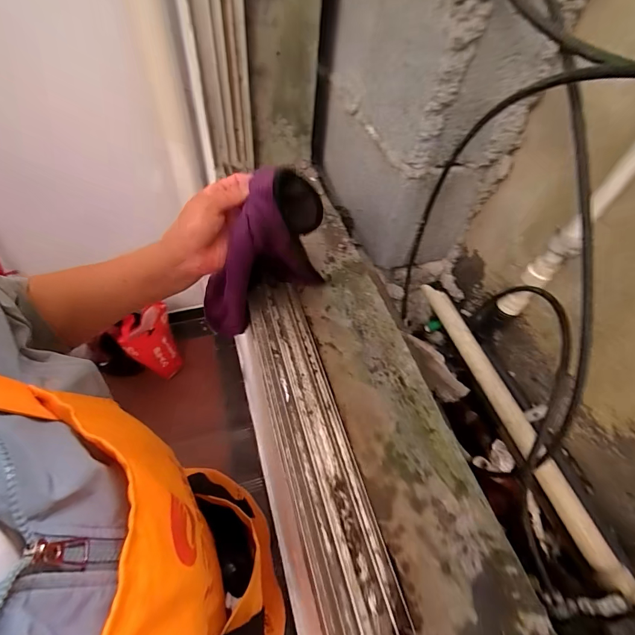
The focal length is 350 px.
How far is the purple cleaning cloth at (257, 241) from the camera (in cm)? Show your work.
Opposite edges: (294, 169), (226, 336)
Real size ~ 24.2 cm
Size in pixels = sqrt((294 - 226)**2 + (336 - 169)**2) = 180 px
Distance = focal length * real size / size in pixels = 350 * 24.2 / 180 = 47.1 cm
